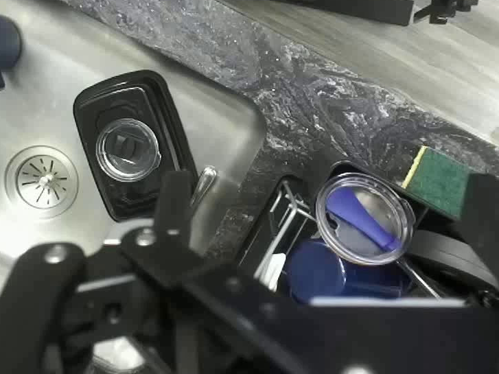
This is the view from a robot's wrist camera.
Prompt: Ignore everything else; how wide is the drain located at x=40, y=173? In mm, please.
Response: Approx. 113 millimeters.

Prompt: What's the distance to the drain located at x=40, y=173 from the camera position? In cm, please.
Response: Approx. 78.0 centimeters.

